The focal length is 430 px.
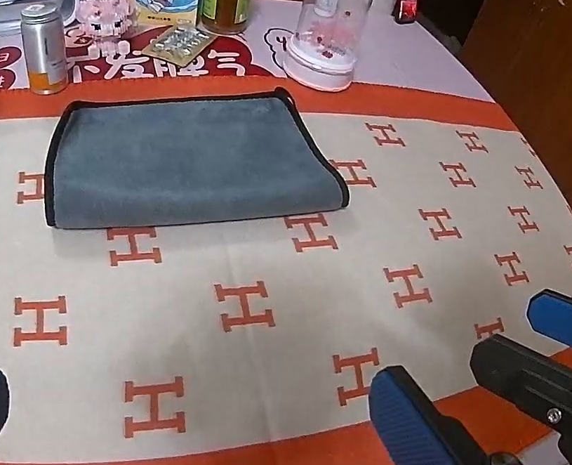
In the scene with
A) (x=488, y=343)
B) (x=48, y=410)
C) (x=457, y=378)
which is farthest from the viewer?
(x=457, y=378)

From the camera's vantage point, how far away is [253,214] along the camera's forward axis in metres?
0.423

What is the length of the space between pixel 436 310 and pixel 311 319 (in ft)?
0.472

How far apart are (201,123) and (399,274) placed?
0.905ft

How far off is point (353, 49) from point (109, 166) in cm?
39.6

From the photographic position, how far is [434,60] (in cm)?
80.1

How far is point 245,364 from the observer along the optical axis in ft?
1.122

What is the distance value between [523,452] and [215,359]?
33.8cm

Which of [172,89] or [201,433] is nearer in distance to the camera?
[201,433]

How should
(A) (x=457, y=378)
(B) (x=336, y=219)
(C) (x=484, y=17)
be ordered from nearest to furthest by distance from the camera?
(A) (x=457, y=378) → (B) (x=336, y=219) → (C) (x=484, y=17)

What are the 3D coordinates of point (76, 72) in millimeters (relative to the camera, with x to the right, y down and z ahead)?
(-274, -223, 510)

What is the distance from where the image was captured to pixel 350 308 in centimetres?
40.3

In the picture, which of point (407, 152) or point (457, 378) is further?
point (407, 152)

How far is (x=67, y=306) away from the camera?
32.5 cm

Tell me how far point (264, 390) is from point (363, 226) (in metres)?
0.213

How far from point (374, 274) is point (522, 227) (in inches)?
11.37

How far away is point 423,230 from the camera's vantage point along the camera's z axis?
0.492m

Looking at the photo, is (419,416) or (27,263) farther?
(27,263)

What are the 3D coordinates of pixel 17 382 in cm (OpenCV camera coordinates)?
(-20.4, 11.9, 27.5)

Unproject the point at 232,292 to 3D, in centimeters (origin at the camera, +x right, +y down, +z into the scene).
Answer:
(-4.7, 5.3, 37.8)

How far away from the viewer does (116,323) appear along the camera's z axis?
330 millimetres

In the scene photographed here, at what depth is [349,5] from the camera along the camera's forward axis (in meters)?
0.525

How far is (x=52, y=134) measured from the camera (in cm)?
43.1
